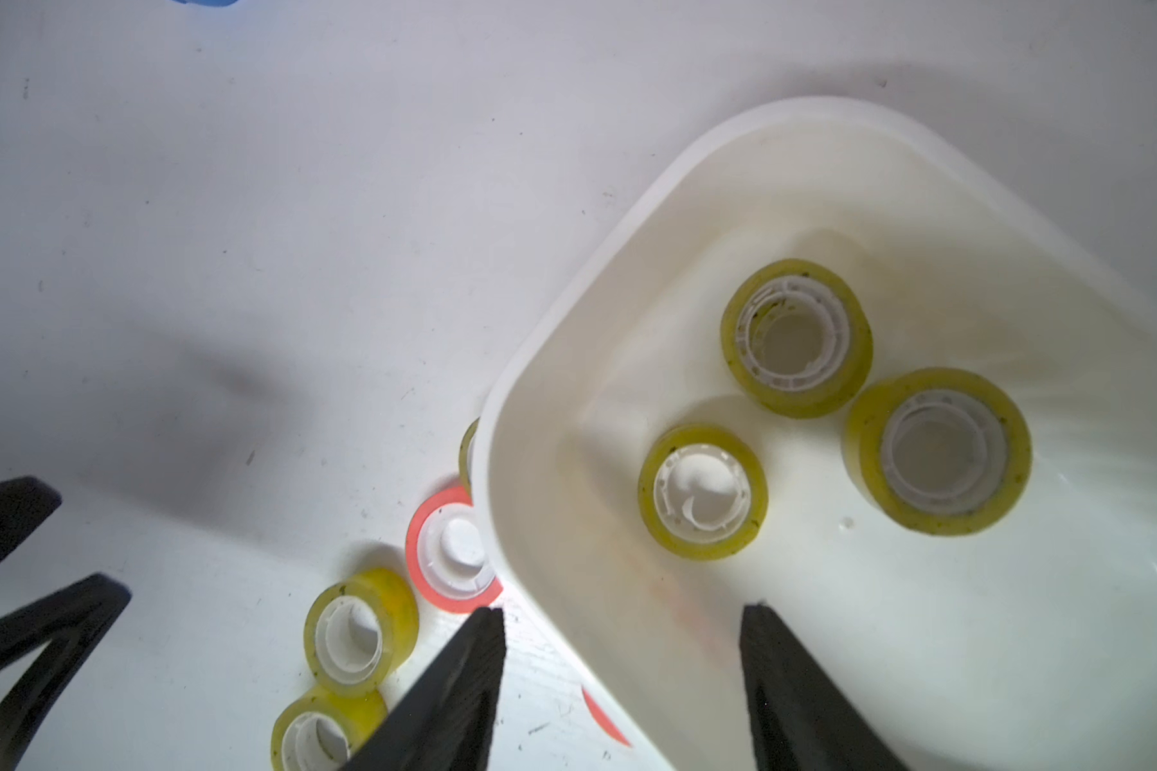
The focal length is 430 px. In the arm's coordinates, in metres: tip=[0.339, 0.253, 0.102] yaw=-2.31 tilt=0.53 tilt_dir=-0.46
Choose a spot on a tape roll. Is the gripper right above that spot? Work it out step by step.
Tape roll: at (936, 432)
Going straight down, the gripper lands at: (652, 531)
Offset right in the picture ~ 0.092 m
Offset up in the picture ~ 0.038 m
Picture right, in the arm's axes = (cos(yaw), sin(yaw)) = (cos(-2.31), sin(-2.31)) = (-0.674, -0.739)
Picture up, in the arm's axes = (-sin(yaw), cos(yaw)) = (0.739, -0.674)
Move = offset right * picture right + offset up * picture up = 0.092 * (-0.674, -0.739) + 0.038 * (0.739, -0.674) = (-0.034, -0.094) m
Target = tip + move = (0.339, 0.253) + (-0.034, -0.094) = (0.305, 0.159) m
Length of the move = sqrt((-0.034)**2 + (-0.094)**2) = 0.100 m
Lined up (within 0.02 m)? 0.100 >= 0.02, so no
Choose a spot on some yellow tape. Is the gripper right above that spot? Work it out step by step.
Yellow tape: at (353, 660)
Going straight down, the gripper lands at: (652, 531)
Offset right in the picture ~ -0.140 m
Offset up in the picture ~ -0.066 m
Picture right, in the arm's axes = (cos(yaw), sin(yaw)) = (cos(-2.31), sin(-2.31)) = (-0.674, -0.739)
Picture up, in the arm's axes = (-sin(yaw), cos(yaw)) = (0.739, -0.674)
Move = offset right * picture right + offset up * picture up = -0.140 * (-0.674, -0.739) + (-0.066) * (0.739, -0.674) = (0.046, 0.148) m
Target = tip + move = (0.339, 0.253) + (0.046, 0.148) = (0.385, 0.401) m
Length of the move = sqrt(0.046**2 + 0.148**2) = 0.155 m
Lined up (within 0.02 m)? 0.155 >= 0.02, so no
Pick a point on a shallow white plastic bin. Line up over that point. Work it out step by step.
Shallow white plastic bin: at (1035, 644)
Going straight down, the gripper lands at: (652, 531)
Offset right in the picture ~ 0.141 m
Offset up in the picture ~ -0.037 m
Picture right, in the arm's axes = (cos(yaw), sin(yaw)) = (cos(-2.31), sin(-2.31)) = (-0.674, -0.739)
Picture up, in the arm's axes = (-sin(yaw), cos(yaw)) = (0.739, -0.674)
Move = offset right * picture right + offset up * picture up = 0.141 * (-0.674, -0.739) + (-0.037) * (0.739, -0.674) = (-0.122, -0.079) m
Target = tip + move = (0.339, 0.253) + (-0.122, -0.079) = (0.217, 0.174) m
Length of the move = sqrt((-0.122)**2 + (-0.079)**2) = 0.145 m
Lined up before moving (within 0.02 m)? 0.145 >= 0.02, so no
